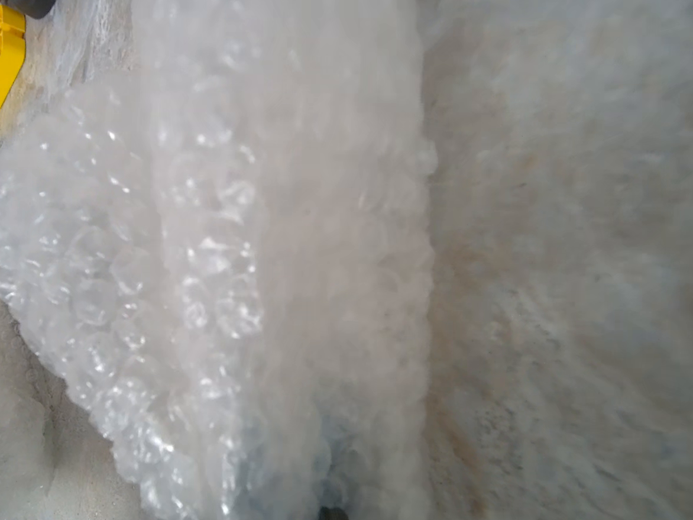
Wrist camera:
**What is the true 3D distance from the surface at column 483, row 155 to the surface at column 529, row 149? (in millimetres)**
Looks like 9 mm.

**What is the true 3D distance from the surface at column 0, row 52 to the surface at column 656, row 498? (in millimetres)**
Looks like 434 mm.

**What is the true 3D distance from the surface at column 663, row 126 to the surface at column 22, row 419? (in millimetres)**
Looks like 337 mm.

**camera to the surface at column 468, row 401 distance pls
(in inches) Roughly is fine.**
4 in from the camera.

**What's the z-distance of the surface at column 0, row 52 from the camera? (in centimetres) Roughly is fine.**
28 cm, roughly.

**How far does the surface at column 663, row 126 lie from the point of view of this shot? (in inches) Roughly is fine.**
4 in.

